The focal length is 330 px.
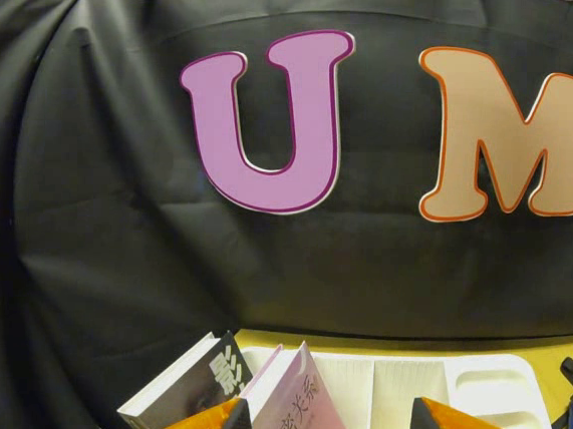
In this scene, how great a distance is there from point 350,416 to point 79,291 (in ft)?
1.911

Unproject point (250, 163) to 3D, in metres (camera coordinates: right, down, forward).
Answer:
(-0.060, -0.094, 0.518)

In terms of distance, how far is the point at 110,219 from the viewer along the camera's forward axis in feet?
1.945

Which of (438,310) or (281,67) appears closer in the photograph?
(281,67)

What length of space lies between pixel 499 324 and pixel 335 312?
1.126ft

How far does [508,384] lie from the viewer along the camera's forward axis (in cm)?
23.2

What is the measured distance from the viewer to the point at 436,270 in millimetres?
497

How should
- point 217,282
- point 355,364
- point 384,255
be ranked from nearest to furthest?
point 355,364 → point 384,255 → point 217,282

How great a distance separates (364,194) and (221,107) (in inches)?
11.34

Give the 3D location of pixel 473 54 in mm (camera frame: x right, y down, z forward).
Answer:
(261, -291, 370)

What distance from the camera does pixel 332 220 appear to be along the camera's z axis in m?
0.512

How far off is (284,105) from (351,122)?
10.6 cm

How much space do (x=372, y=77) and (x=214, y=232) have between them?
0.405 m

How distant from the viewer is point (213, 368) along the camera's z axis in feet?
0.884

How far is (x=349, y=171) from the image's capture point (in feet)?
1.564

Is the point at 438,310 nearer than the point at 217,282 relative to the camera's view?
Yes

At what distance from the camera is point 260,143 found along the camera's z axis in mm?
502

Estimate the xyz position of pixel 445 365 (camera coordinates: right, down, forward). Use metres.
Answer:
(0.169, 0.183, 0.279)

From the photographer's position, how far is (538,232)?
431 millimetres

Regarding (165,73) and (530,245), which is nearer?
(530,245)

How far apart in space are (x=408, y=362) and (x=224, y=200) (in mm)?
420

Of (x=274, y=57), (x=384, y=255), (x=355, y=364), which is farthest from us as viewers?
(x=384, y=255)

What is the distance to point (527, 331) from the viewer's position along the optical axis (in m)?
0.494
